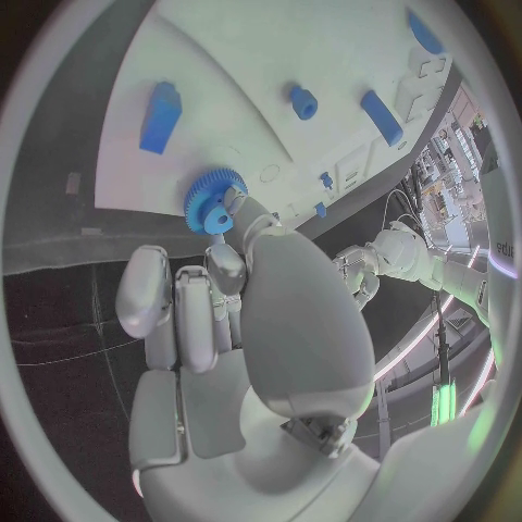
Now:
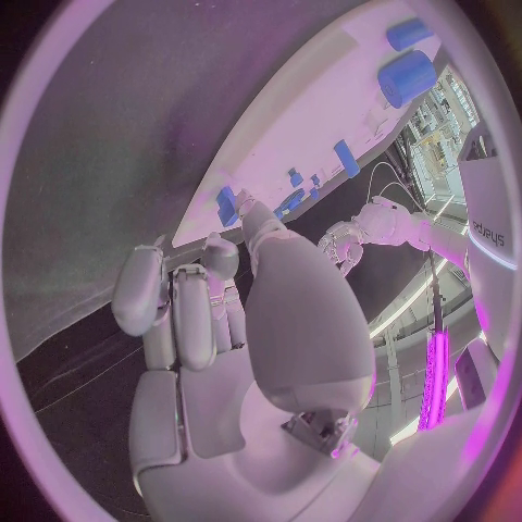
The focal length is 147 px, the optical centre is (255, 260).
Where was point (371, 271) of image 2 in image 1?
[369, 318]
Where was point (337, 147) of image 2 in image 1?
[369, 97]
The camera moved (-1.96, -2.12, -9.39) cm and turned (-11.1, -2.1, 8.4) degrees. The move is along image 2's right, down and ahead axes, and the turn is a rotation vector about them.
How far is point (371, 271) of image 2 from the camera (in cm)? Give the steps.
Same point in image 1: (369, 318)
Lens distortion: too large to triangulate
Depth ≈ 106.5 cm
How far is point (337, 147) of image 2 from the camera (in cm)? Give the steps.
Same point in image 1: (369, 97)
Lens distortion: too large to triangulate
Depth ≈ 13.5 cm
